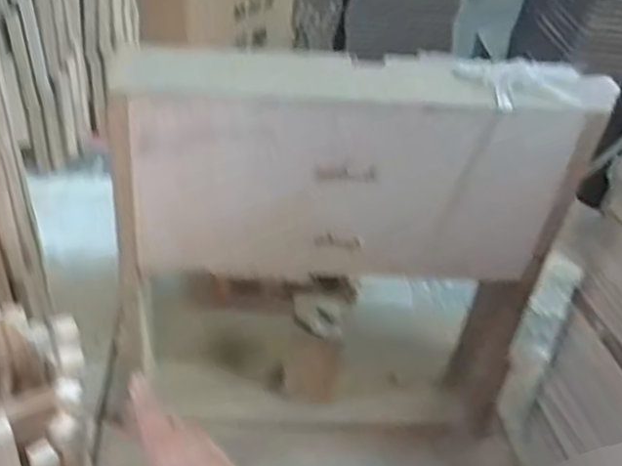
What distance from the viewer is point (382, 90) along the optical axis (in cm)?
52.3

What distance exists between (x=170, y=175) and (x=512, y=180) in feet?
0.905

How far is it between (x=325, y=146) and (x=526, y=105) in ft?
0.503

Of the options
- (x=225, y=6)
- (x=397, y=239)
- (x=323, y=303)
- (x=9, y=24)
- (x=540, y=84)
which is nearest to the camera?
(x=540, y=84)

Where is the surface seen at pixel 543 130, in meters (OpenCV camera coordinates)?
(0.175, -0.079, 0.522)

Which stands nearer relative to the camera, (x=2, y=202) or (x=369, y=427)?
(x=2, y=202)

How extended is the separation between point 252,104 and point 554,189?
0.255 metres

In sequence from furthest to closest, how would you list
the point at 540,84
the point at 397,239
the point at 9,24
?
the point at 9,24 > the point at 397,239 > the point at 540,84

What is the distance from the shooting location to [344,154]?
536 mm

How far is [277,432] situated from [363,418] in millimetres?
93

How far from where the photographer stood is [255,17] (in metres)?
1.482

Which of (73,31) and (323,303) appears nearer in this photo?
(323,303)

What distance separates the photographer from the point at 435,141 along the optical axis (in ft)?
1.746

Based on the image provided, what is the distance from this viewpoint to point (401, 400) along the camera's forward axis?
0.751 metres

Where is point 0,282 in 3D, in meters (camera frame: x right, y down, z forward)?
(-0.321, 0.052, 0.663)

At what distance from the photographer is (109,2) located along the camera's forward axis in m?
1.017

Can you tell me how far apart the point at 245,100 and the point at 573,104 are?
0.255 meters

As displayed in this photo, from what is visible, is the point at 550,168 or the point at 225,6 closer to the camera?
the point at 550,168

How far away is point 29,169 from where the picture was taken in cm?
103.9

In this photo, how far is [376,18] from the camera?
2.340 metres

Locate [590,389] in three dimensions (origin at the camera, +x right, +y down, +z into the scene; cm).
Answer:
(25.9, 14.5, 66.0)

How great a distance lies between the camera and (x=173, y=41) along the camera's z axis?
1.334m

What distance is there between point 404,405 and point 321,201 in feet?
0.983
